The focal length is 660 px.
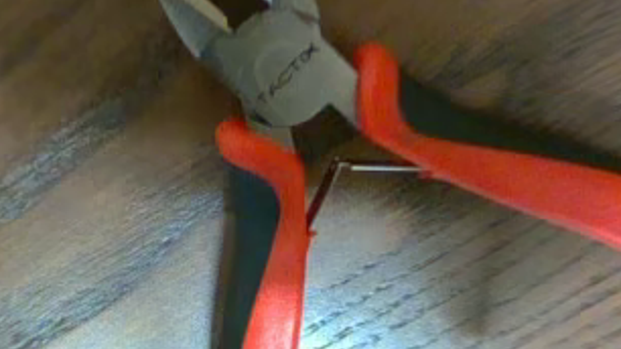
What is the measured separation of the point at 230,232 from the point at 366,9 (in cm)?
3.8

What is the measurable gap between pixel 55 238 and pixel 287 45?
0.046m

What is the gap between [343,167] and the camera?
10.0cm

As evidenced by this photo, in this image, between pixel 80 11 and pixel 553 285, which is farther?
pixel 553 285

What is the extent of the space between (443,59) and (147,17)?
0.042 metres

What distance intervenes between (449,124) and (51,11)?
5.7 cm

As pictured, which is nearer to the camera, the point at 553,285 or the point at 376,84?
the point at 376,84

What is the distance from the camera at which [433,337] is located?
11.2 cm

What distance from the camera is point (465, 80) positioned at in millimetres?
100

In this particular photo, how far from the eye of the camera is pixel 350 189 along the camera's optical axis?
0.102 metres

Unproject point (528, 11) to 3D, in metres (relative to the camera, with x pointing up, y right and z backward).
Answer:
(0.022, 0.029, -0.098)

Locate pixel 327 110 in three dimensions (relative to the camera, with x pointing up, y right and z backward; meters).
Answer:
(0.009, 0.002, -0.097)

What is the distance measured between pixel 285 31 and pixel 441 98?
2.6 cm

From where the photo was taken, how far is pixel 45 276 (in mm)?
99

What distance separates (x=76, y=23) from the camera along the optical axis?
0.089 metres

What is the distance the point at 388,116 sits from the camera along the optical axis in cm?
8.9

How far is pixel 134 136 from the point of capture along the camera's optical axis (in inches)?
3.74

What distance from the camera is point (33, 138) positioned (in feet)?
0.304

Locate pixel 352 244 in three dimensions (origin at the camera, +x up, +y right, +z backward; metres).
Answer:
(-0.011, 0.006, -0.105)

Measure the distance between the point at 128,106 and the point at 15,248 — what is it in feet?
0.097
